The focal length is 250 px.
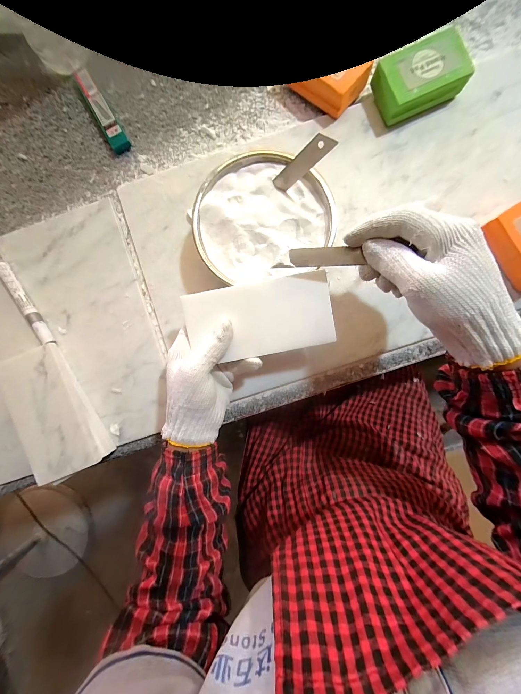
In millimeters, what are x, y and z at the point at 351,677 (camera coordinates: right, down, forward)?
(50, 184, 138)

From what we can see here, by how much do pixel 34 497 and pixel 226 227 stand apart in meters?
1.56

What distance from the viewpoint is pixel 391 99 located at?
287 millimetres

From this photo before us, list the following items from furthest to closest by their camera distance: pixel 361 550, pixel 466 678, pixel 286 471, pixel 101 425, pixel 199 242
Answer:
pixel 286 471 > pixel 101 425 > pixel 199 242 > pixel 361 550 > pixel 466 678

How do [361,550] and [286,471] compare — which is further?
[286,471]

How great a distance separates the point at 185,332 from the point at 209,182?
0.16m

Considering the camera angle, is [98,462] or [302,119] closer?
[98,462]

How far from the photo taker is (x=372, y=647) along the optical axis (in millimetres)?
147

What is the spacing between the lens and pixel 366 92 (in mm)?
318

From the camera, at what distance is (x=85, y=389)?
1.039 feet

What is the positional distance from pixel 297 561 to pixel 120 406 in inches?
10.04

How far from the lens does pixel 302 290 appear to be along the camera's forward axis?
254 mm

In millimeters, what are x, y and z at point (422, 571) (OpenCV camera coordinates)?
(123, 170, 188)

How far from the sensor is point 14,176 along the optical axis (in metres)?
0.33

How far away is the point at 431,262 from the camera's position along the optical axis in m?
0.19

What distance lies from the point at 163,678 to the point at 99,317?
335mm

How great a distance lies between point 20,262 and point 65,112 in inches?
8.24

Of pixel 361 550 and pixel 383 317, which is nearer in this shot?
pixel 361 550

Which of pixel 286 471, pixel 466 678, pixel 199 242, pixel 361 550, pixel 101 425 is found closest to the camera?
pixel 466 678

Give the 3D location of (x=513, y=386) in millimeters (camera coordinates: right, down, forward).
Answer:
(187, 29, 184)

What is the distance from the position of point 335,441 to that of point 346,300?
242 millimetres

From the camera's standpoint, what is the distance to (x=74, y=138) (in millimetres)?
329

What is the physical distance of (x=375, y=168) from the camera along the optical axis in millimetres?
312
